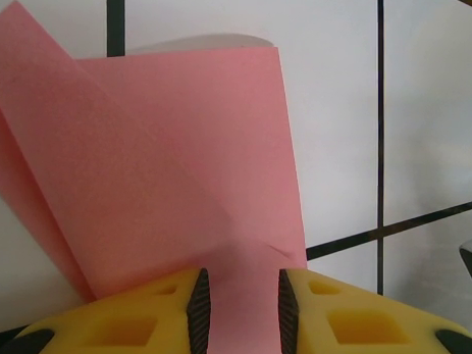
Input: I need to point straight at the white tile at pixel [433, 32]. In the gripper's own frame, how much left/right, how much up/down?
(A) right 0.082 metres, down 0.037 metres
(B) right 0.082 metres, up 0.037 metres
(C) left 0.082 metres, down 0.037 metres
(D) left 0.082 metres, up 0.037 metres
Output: (B)
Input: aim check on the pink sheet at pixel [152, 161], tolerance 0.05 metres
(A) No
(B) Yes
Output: (B)
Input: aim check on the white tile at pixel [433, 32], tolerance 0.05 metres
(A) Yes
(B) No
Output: (B)
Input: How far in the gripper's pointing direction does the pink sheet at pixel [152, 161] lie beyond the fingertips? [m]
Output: 0.008 metres
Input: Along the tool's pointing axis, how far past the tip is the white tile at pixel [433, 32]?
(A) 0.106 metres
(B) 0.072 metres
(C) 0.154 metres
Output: (A)
